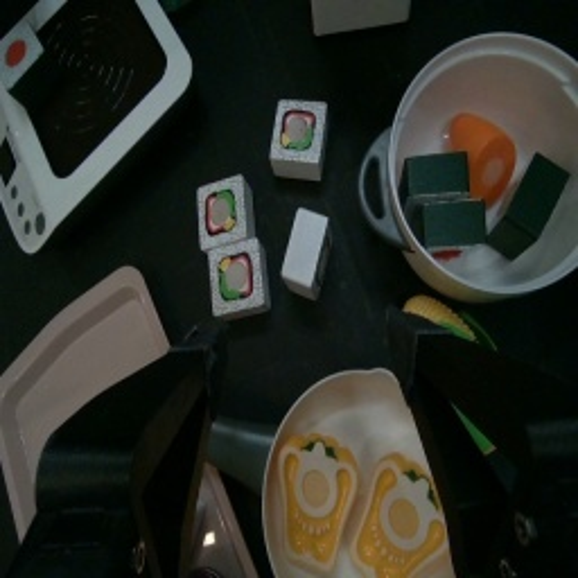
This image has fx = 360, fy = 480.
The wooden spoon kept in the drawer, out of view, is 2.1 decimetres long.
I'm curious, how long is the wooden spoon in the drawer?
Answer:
The wooden spoon is 2.1 decimetres long.
depth of the white bowl near [373, 184]
Answer:
roughly 8.4 inches
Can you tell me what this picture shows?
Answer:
It shows a collection of toy food and toy cookware on a dark surface, seen from above with dark gripper fingers at the bottom.
Checking: how far is point [229, 274] from my camera right now?
Answer:
roughly 9.6 inches
What is the depth value of point [353, 522]?
Answer:
roughly 8.2 inches
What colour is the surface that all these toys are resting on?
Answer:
The surface is black.
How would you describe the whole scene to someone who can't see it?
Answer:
Toy sushi pieces sit in the middle of a dark surface, with a pot holding dark green blocks and an orange piece on the right. A toy stove is at the upper left, a pale tray is at the left, and a pan with two yellow and white toy food pieces is at the bottom. Two dark gripper fingers reach in from the lower edge.
